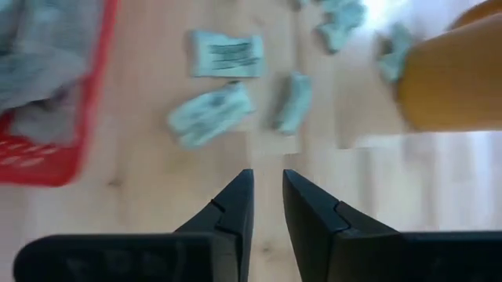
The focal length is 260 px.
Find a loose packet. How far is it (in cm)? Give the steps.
Pixel: (209, 113)
Edges: (175, 134), (247, 92)
Apparent size = √((247 − 175)² + (134 − 92)²) = 83 px
True size ≈ 5.9 cm
Distance from the camera = focal length × true size ÷ apparent size = 260 × 5.9 ÷ 83 = 18.5 cm
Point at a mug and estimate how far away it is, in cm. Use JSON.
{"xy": [454, 74], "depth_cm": 21.2}
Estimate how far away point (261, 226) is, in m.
0.198
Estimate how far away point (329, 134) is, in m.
0.227
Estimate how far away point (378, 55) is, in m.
0.255
